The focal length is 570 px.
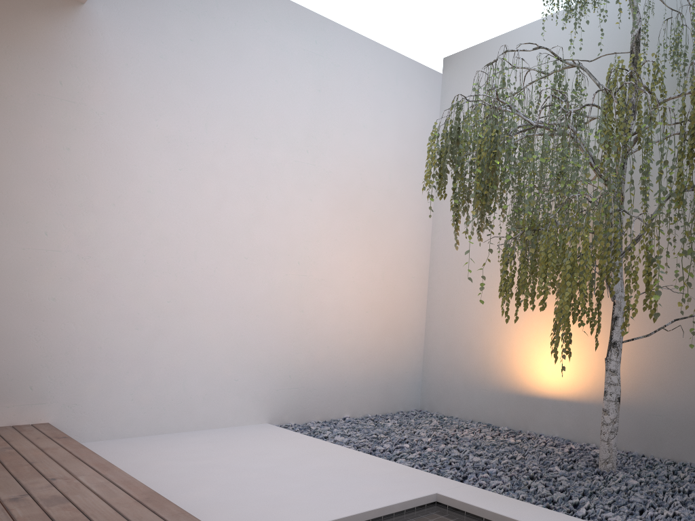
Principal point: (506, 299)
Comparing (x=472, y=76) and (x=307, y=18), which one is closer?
(x=307, y=18)

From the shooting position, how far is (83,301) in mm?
3398

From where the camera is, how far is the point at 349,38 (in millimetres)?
4730

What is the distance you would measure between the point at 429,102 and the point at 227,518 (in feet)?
13.7

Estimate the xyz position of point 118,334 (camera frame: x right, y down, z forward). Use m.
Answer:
(-2.41, 0.22, 3.53)

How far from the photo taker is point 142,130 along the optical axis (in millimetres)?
3610

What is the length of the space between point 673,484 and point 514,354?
1.82 metres

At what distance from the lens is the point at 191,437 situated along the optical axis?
368 cm

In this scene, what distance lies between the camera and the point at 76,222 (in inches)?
132

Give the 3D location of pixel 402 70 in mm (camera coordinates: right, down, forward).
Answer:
(-991, -2063, 5156)

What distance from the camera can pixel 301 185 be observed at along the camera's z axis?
4.43 metres

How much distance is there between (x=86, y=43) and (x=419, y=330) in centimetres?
318

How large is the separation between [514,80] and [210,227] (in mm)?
2669

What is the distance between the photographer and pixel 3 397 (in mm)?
3129

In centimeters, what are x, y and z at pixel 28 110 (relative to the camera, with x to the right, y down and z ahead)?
(-270, -106, 319)

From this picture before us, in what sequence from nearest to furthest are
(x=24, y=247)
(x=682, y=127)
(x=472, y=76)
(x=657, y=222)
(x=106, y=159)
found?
1. (x=657, y=222)
2. (x=682, y=127)
3. (x=24, y=247)
4. (x=106, y=159)
5. (x=472, y=76)

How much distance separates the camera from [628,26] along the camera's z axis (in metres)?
4.18

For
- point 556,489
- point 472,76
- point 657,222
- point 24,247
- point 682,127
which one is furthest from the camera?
point 472,76

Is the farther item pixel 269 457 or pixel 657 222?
pixel 269 457

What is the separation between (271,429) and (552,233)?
8.89 feet

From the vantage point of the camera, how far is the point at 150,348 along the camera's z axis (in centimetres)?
367

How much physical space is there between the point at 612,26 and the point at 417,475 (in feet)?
11.3

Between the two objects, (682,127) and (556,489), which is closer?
(682,127)
